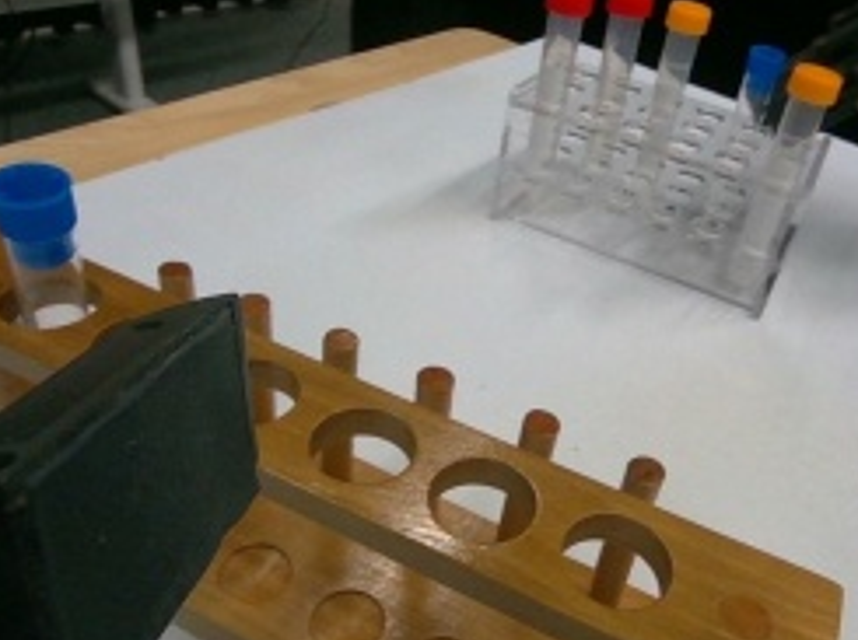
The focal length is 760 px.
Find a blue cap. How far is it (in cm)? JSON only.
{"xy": [29, 187], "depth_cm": 16.5}
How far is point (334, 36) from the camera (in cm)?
233.2
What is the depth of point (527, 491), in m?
0.167
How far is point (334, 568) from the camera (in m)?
0.218
